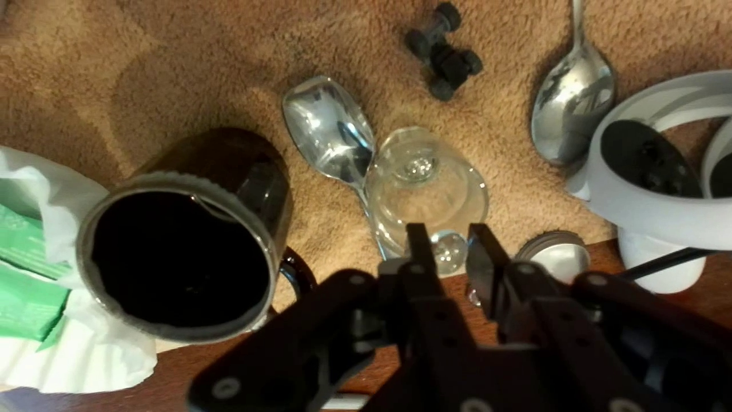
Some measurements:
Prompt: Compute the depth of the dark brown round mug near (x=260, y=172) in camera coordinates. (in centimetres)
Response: 18.4cm

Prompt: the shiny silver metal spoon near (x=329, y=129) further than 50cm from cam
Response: no

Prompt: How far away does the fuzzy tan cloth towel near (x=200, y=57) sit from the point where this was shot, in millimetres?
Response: 202mm

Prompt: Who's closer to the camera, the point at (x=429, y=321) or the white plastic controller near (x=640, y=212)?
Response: the point at (x=429, y=321)

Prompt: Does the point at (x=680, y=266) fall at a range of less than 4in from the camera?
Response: no

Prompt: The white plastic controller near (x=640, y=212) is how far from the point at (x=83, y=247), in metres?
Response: 0.221m

